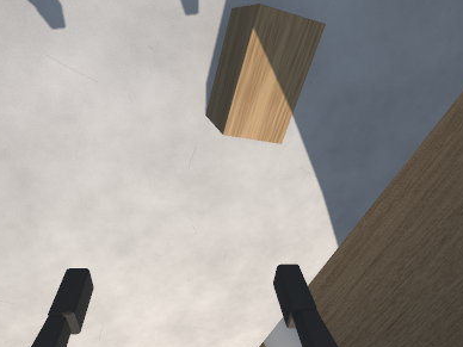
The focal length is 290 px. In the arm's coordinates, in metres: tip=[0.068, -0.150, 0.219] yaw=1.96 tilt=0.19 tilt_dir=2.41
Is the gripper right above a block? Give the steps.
Block: at (261, 72)
Spot straight below the gripper: (151, 135)
Offset right in the picture: about 0.063 m
Offset up in the picture: about 0.051 m
Picture right, in the arm's axes = (cos(yaw), sin(yaw)) = (cos(1.96), sin(1.96)) = (-0.379, 0.925)
Picture up, in the arm's axes = (-sin(yaw), cos(yaw)) = (-0.925, -0.379)
Move = offset right * picture right + offset up * picture up = 0.063 * (-0.379, 0.925) + 0.051 * (-0.925, -0.379) = (-0.071, 0.039) m
New position = tip + move = (0.068, -0.150) + (-0.071, 0.039) = (-0.003, -0.111) m
Length of the move = sqrt((-0.071)^2 + 0.039^2) = 0.081 m
Lined up (within 0.02 m)? 0.081 >= 0.02, so no
